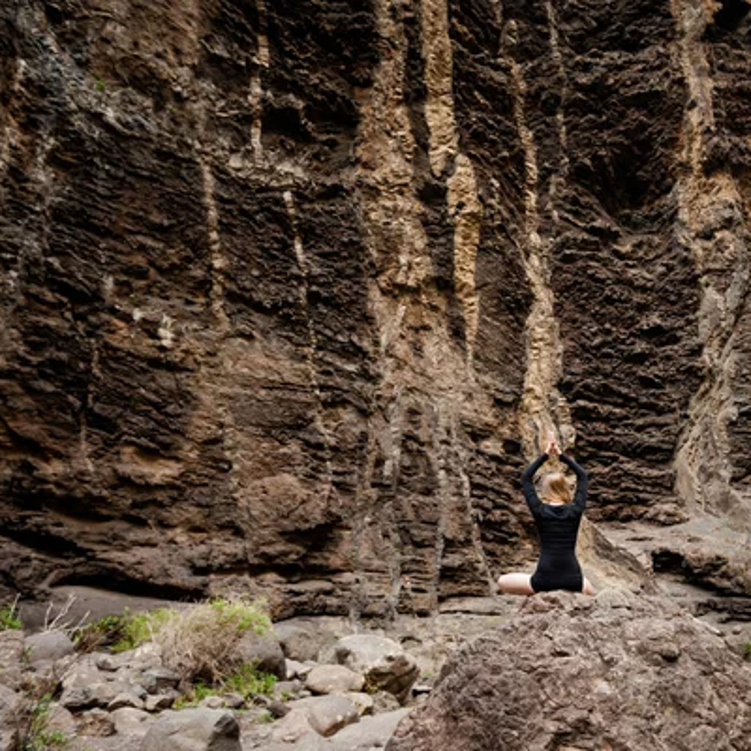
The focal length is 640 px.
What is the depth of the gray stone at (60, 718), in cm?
369.9
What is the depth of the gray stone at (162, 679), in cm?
454.7
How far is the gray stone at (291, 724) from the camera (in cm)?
424.2
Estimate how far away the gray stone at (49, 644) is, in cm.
505.1
